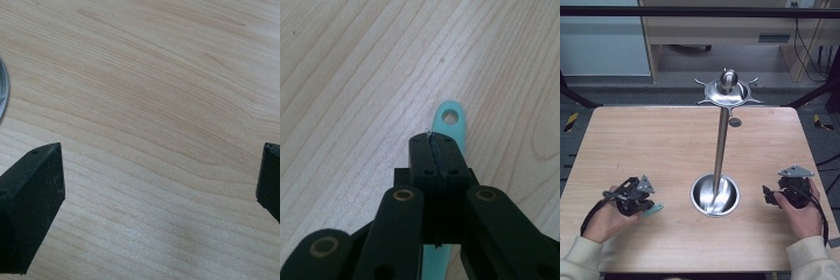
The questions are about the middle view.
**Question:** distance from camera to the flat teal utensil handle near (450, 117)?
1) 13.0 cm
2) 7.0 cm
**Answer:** 1

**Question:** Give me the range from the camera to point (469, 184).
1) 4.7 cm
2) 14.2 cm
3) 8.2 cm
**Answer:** 3

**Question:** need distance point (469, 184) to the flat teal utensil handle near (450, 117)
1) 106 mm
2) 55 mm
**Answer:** 2

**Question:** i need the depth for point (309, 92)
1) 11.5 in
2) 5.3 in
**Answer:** 2

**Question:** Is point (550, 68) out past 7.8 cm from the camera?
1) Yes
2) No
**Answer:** 1

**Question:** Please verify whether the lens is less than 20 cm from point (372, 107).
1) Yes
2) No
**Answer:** 1

